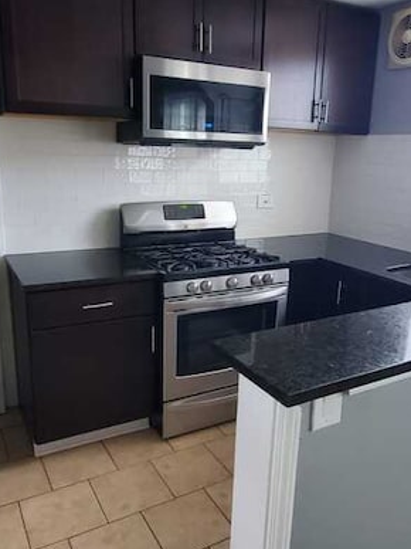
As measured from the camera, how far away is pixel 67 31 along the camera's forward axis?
7.21 feet

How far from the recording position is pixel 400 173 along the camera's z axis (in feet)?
9.77

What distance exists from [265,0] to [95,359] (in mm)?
2133

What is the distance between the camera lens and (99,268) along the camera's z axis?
8.02ft

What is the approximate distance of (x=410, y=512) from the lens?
4.56ft

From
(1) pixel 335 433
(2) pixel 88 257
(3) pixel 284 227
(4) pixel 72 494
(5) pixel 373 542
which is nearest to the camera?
(1) pixel 335 433

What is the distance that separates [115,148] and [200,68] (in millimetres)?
668

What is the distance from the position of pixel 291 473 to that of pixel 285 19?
8.25ft

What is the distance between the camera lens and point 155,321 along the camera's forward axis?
245 centimetres

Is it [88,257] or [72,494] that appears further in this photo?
[88,257]

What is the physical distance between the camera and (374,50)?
3023 millimetres

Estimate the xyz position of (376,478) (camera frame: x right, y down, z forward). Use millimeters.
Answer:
(456, 537, 1262)

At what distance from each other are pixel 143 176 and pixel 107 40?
2.58 feet

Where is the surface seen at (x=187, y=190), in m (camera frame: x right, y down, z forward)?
(-0.10, -0.53, 2.98)

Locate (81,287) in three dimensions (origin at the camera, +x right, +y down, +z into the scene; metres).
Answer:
(-0.56, 0.05, 2.25)

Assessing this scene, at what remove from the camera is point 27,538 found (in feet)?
6.41

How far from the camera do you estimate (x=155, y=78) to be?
2.33m

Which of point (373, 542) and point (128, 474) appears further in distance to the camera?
point (128, 474)

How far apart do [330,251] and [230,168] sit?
2.75 ft

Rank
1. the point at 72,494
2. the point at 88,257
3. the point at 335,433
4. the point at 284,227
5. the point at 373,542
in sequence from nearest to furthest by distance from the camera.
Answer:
the point at 335,433
the point at 373,542
the point at 72,494
the point at 88,257
the point at 284,227

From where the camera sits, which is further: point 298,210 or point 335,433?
point 298,210

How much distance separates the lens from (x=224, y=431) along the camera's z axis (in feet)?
8.69

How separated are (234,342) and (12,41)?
5.74 ft
